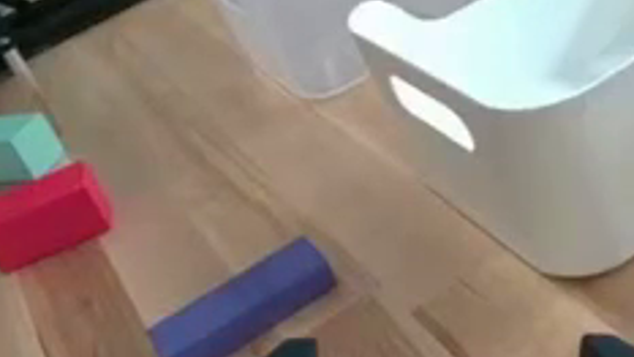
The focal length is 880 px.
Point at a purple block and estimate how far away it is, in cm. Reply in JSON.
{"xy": [265, 295], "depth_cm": 35.2}
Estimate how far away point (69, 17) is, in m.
0.711
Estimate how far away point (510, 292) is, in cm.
32.9
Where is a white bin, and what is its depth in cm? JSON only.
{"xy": [610, 91], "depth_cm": 27.2}
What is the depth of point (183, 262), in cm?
41.0
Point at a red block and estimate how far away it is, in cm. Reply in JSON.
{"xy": [47, 213], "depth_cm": 44.0}
